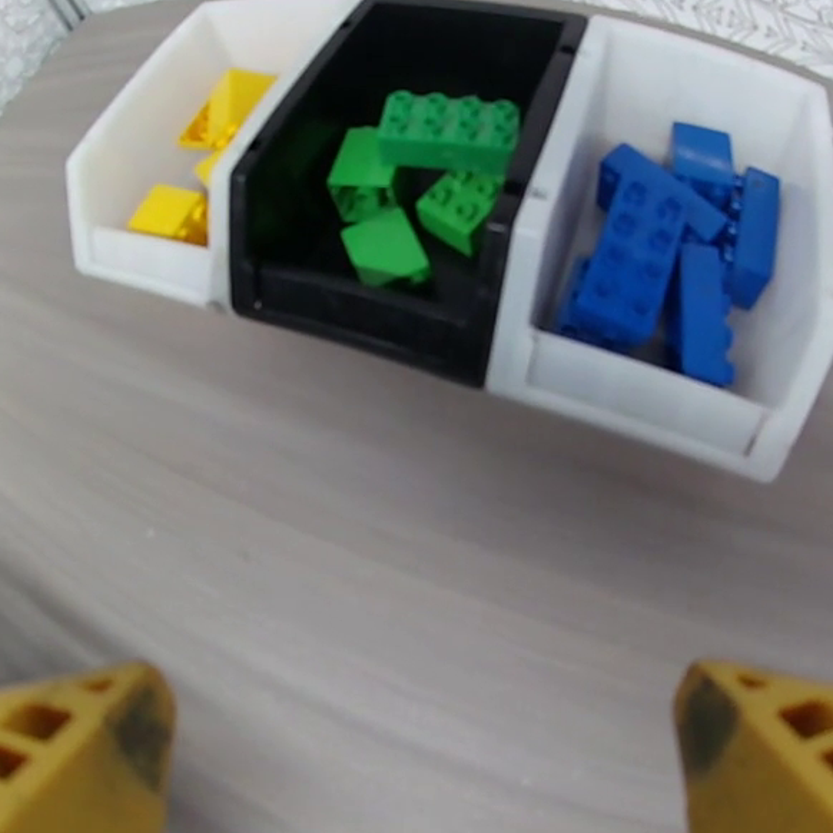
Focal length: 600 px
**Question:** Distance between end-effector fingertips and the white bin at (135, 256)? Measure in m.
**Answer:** 0.266 metres in a straight line.

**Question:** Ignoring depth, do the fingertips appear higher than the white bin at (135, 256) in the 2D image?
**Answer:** No.

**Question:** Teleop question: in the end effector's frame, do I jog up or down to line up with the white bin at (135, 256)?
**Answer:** You'd move up.

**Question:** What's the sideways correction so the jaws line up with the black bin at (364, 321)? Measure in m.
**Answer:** Around 0.028 metres to the left.

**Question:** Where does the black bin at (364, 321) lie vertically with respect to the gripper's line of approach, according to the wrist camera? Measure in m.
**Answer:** Target offset 0.007 metres up.

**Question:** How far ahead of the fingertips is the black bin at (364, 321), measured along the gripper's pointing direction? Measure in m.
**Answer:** Roughly 0.170 metres ahead of the tips.

